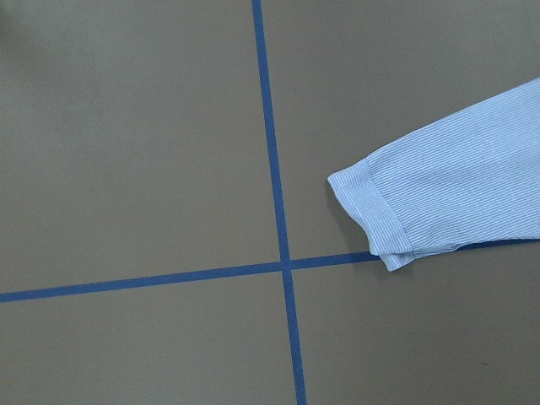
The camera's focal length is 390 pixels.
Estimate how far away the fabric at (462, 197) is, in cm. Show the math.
Physical span ≈ 12.8 cm
Endpoints: (431, 124), (481, 242)
Span in the image = √((481 − 431)² + (242 − 124)²) = 128 px
Distance = focal length × physical span ÷ span in the image = 390 × 12.8 ÷ 128 = 39.0 cm
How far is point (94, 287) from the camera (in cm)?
43.4
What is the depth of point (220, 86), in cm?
43.6
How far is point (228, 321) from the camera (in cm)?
41.5
